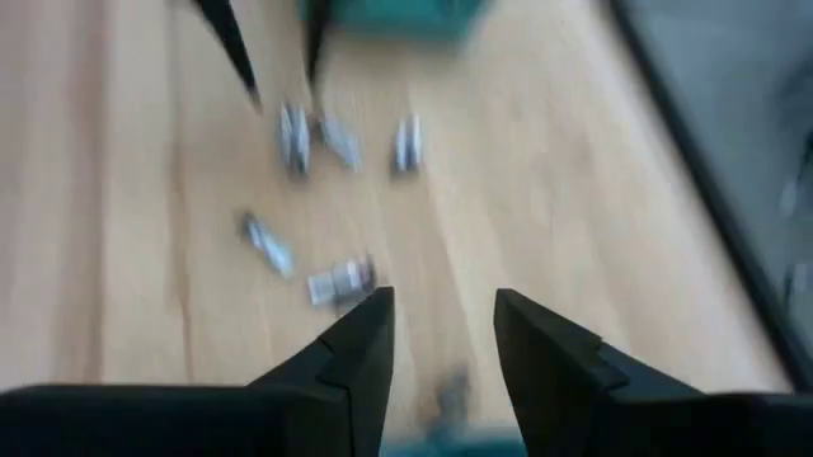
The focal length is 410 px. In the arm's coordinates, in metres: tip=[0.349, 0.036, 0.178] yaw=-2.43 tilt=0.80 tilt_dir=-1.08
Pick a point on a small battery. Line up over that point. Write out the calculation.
Small battery: pixel (343, 284)
Where the gripper would land: (363, 368)
Gap right in the image: about -0.018 m
Gap up in the image: about 0.054 m
Image right, in the arm's axes = (cos(yaw), sin(yaw)) = (cos(-2.43), sin(-2.43)) = (-0.757, -0.653)
Image up, in the arm's axes = (-sin(yaw), cos(yaw)) = (0.653, -0.757)
Move = gap right * image right + gap up * image up = -0.018 * (-0.757, -0.653) + 0.054 * (0.653, -0.757) = (0.049, -0.029) m
Target = tip + move = (0.349, 0.036) + (0.049, -0.029) = (0.398, 0.007) m
Length of the move = sqrt(0.049^2 + (-0.029)^2) = 0.057 m
Lined up before the move (within 0.02 m)? 0.057 >= 0.02, so no
